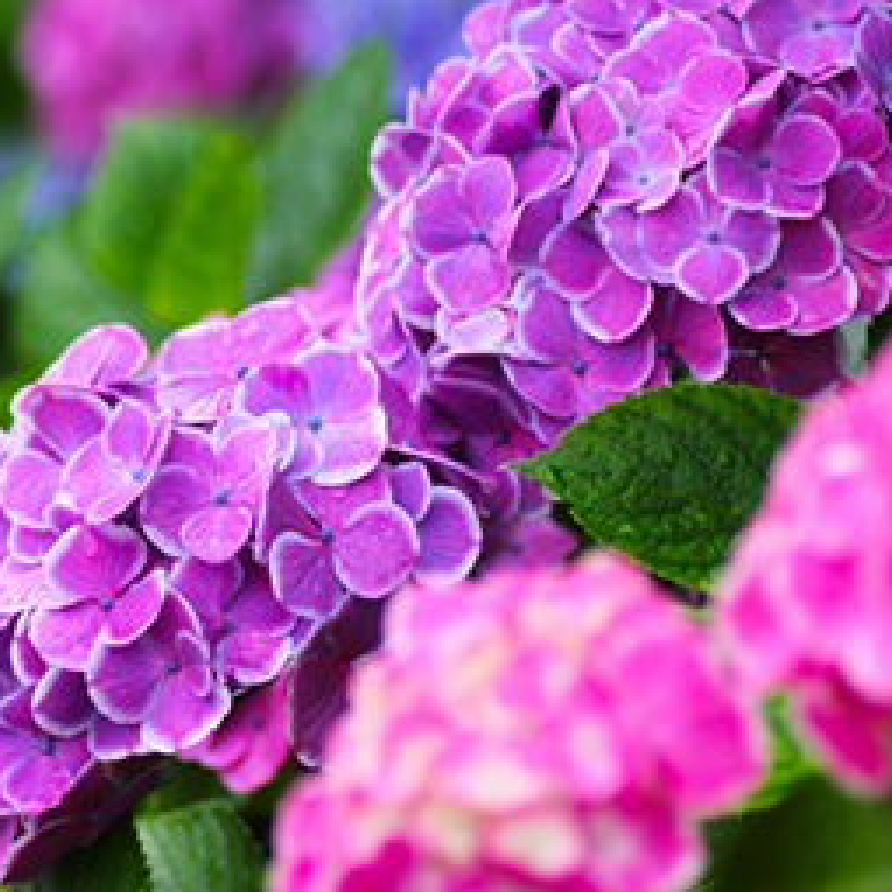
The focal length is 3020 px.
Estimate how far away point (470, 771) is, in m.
0.58
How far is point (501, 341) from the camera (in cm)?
78.8
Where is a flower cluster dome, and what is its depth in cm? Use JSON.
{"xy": [155, 575], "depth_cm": 76.3}
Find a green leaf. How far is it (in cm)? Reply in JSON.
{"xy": [669, 473], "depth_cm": 73.7}
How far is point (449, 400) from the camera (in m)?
0.81
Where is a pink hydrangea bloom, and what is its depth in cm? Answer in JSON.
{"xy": [512, 792], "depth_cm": 57.9}
